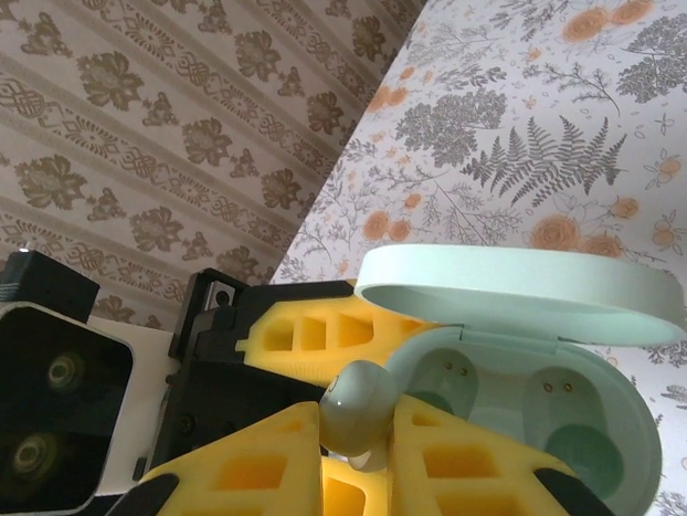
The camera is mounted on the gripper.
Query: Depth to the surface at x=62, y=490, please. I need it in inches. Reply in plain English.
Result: About 3.9 in.
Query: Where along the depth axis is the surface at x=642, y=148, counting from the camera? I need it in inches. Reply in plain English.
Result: Its depth is about 13.9 in.
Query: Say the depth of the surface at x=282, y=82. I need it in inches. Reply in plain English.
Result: Roughly 25.1 in from the viewpoint.
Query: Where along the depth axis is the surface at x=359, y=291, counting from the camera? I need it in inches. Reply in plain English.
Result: Estimated at 3.6 in.
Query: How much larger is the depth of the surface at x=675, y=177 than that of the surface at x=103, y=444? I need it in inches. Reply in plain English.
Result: It's 8.6 in deeper.
